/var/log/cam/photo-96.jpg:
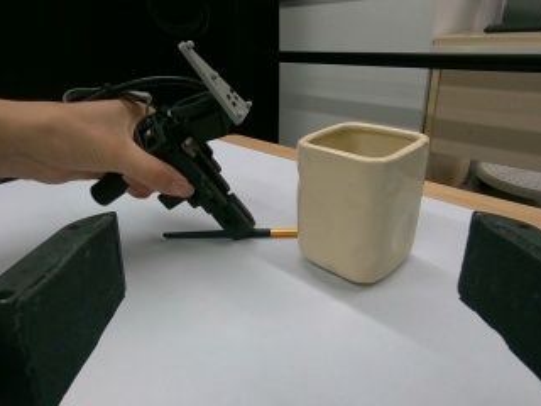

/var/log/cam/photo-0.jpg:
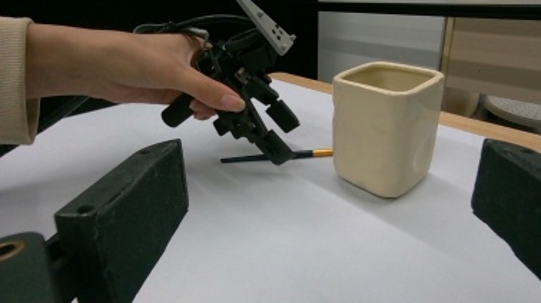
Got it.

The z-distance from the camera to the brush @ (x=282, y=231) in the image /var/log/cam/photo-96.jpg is 363 mm.
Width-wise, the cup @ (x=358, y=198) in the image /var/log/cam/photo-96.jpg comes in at 95 mm.
